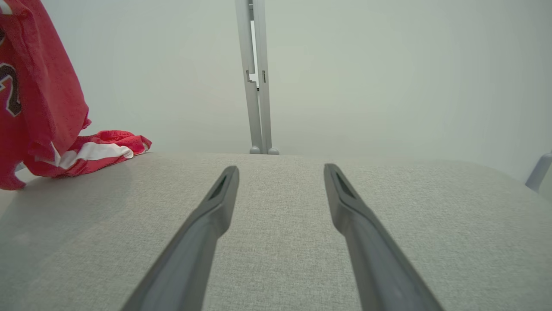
[request] What's the range from the camera to pixel (140, 257) (cm)? Number only.
[reply] 23.0
[request] which one closer to camera, pixel (255, 17) or pixel (430, 195)?
[reply] pixel (430, 195)
[request] What's the camera depth reading for pixel (418, 191) (cm)? Number only.
[reply] 31.9
[request] Camera-to-pixel (428, 255) range (cm)? Number only.
[reply] 22.2
[request] Find the distance between pixel (207, 61) and the camera. Report lengths in cm. Number only.
[reply] 67.2
